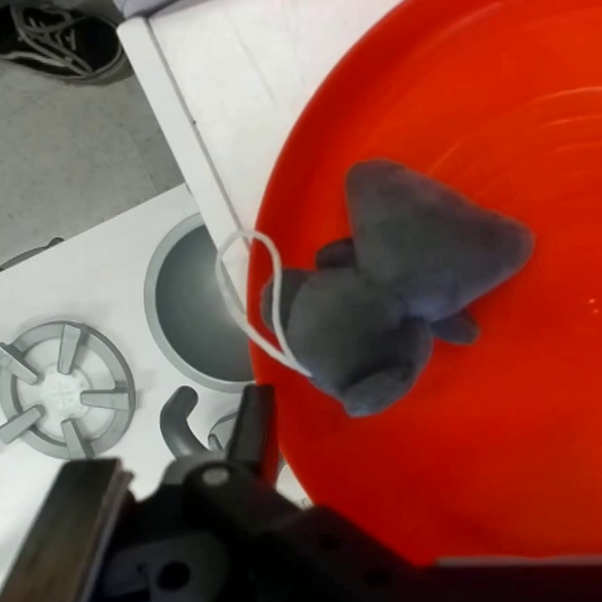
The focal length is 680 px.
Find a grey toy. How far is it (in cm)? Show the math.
Pixel: (431, 249)
Opposite edges: (324, 391), (454, 191)
Span in the image = sqrt((454 - 324)^2 + (391 - 191)^2) = 239 px
Real span ≈ 5.9 cm
Depth = focal length * real span / span in the image = 680 * 5.9 / 239 = 16.8 cm
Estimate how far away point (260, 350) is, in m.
0.188
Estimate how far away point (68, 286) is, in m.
0.615
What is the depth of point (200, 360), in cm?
61.4
